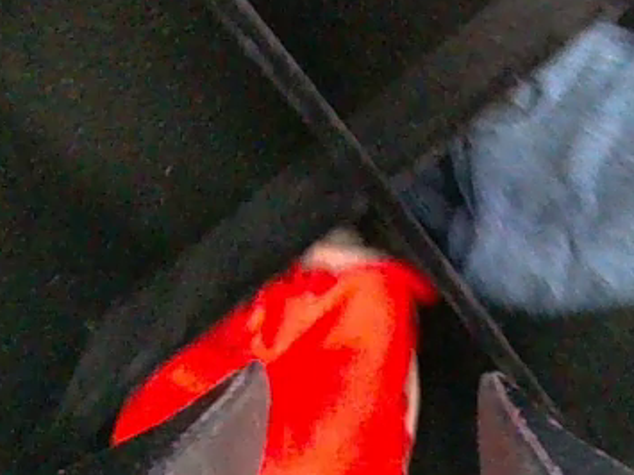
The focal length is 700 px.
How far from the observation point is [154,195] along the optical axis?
17.8cm

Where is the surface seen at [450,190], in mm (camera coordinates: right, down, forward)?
(29, -10, 151)

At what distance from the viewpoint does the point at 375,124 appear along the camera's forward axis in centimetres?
15.8

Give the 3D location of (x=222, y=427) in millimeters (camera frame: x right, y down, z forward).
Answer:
(-16, 32, 116)

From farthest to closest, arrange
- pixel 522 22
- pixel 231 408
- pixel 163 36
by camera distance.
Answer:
1. pixel 163 36
2. pixel 522 22
3. pixel 231 408

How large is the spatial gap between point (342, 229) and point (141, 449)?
0.055 m

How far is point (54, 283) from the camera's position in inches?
7.11

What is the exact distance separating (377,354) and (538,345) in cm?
4.1

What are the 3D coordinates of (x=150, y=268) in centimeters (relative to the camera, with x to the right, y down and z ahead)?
(-4.2, 0.8, 18.4)

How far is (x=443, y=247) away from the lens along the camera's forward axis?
0.146m

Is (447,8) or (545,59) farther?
(447,8)

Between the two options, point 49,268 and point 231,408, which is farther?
point 49,268

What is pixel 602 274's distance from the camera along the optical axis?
14.4 centimetres

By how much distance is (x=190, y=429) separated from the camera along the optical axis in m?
0.107

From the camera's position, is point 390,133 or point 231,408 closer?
point 231,408

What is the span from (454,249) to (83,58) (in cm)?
9.4

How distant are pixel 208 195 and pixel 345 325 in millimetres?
55

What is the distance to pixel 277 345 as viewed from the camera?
0.145 metres

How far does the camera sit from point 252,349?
145mm

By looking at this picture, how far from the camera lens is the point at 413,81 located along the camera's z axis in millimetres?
165

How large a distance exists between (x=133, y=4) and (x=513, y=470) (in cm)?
12.7

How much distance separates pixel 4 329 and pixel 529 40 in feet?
0.411

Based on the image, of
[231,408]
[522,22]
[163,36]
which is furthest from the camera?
[163,36]
